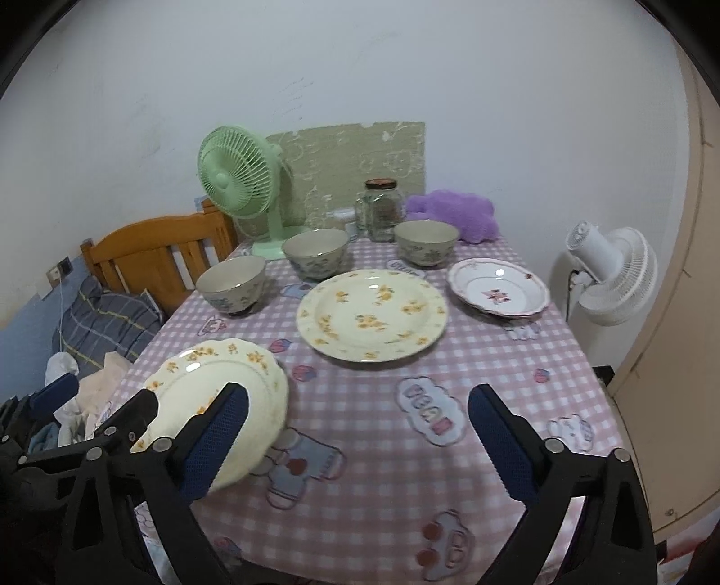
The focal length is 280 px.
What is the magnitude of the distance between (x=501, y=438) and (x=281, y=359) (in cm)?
31.5

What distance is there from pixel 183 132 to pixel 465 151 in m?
0.798

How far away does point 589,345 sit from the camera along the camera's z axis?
0.883 m

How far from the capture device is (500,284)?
44.4cm

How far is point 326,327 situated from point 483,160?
575 mm

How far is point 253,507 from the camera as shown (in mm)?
196

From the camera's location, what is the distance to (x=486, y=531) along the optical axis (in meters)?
0.160

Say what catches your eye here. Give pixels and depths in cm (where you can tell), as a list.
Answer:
- white fan (612, 275)
- smaller pink-rimmed plate (498, 288): 43.6 cm
- round yellow-flowered plate (371, 315): 40.9 cm

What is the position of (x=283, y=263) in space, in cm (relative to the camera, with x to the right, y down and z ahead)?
(-16.4, -9.8, 59.2)

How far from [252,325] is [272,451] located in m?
0.223

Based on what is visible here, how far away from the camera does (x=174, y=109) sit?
0.531 meters

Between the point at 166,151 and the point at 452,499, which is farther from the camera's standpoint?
the point at 166,151

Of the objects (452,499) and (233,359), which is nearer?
(452,499)

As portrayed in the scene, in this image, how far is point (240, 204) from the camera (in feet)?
1.664

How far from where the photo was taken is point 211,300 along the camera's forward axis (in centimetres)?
38.6

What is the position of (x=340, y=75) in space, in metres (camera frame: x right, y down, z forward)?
(-0.042, -0.558, 0.490)

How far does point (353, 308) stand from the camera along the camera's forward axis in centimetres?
42.2

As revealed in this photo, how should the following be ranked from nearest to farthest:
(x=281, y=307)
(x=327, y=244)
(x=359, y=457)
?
(x=359, y=457) < (x=281, y=307) < (x=327, y=244)
